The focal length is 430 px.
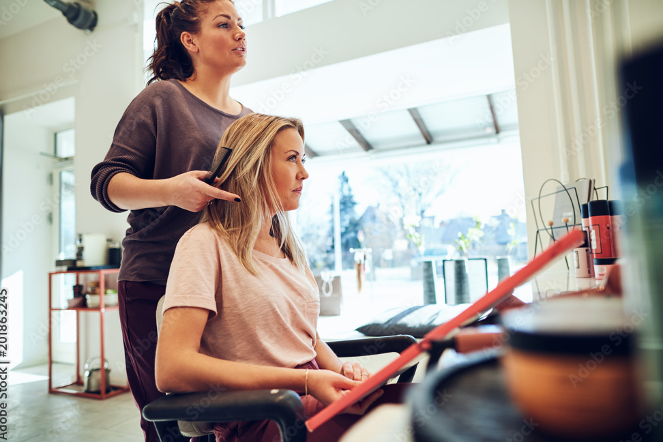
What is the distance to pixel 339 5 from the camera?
3263mm

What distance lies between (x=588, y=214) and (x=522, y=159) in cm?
132

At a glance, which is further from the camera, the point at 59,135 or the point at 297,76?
the point at 59,135

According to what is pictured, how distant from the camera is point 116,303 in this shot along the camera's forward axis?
3.67m

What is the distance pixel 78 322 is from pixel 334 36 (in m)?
3.29

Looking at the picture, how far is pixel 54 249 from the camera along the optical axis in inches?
195

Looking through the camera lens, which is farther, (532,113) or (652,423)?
(532,113)

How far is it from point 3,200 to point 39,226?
1.49 ft

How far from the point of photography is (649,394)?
0.21 metres

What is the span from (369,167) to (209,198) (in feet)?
17.0

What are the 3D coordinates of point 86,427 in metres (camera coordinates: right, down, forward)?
(-1.57, 1.33, 2.76)

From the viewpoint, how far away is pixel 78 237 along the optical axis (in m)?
3.73

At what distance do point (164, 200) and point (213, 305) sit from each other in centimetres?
37

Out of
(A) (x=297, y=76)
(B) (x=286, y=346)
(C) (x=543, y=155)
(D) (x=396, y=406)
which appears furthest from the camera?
(A) (x=297, y=76)

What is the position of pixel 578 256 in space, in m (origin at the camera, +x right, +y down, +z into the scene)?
(0.76, 0.11, 1.34)

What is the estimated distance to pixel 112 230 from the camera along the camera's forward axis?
3.78 meters

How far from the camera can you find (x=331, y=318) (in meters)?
4.54

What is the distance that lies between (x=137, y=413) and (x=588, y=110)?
3479 mm

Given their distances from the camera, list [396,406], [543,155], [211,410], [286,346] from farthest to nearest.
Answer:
[543,155]
[286,346]
[211,410]
[396,406]

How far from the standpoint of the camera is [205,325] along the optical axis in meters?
0.93

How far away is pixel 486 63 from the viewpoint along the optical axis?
3368 mm

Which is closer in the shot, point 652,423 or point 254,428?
point 652,423

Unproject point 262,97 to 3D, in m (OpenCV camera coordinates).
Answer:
(-0.61, -1.10, 3.82)
